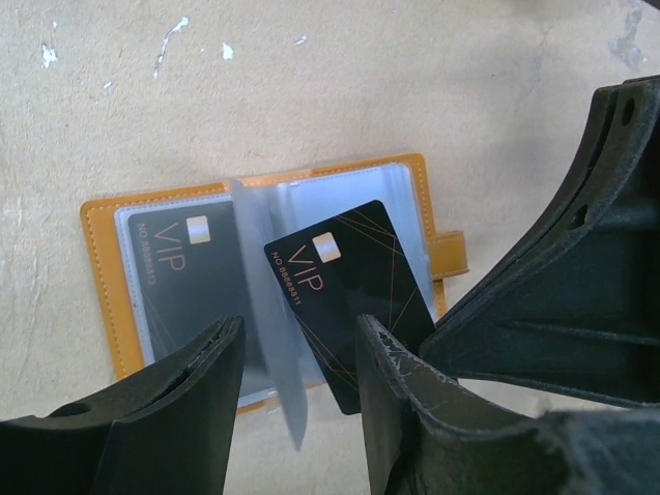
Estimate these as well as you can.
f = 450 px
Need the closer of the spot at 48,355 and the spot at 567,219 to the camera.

the spot at 567,219

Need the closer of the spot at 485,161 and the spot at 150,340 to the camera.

the spot at 150,340

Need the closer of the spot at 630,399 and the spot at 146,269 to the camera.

the spot at 630,399

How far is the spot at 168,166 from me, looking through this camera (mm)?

~189 mm

